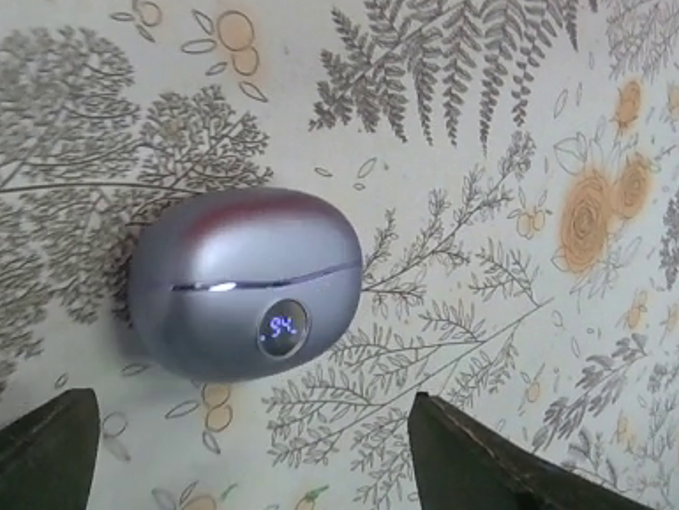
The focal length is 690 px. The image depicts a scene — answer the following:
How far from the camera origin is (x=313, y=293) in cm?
16.9

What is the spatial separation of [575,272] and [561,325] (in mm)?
24

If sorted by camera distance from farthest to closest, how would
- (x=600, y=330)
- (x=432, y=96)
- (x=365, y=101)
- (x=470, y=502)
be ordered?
(x=600, y=330)
(x=432, y=96)
(x=365, y=101)
(x=470, y=502)

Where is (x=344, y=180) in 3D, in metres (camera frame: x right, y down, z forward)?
(0.001, -0.022, 0.214)

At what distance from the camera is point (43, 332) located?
0.153 meters

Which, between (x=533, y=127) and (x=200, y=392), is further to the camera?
(x=533, y=127)

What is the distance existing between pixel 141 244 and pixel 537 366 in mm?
206

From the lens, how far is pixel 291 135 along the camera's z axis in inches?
7.78

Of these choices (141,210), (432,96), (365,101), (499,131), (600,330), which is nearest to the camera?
(141,210)

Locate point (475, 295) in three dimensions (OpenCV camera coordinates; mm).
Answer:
(51, 16, 269)

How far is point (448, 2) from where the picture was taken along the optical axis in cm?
23.6

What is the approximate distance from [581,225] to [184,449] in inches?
8.12

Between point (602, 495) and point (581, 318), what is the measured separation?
0.799 feet

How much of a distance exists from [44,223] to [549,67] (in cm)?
20.4

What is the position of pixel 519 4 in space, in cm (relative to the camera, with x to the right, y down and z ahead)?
(6.2, -8.8, 26.2)

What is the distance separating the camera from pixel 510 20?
0.260 metres

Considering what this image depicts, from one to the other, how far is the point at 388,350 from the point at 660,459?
10.55 inches

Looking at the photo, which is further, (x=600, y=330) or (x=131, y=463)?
(x=600, y=330)

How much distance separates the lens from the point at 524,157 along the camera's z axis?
0.911 feet

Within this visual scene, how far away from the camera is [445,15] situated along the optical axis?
235mm

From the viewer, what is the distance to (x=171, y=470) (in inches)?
7.19

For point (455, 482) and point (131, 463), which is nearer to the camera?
point (455, 482)

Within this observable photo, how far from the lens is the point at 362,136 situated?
217mm
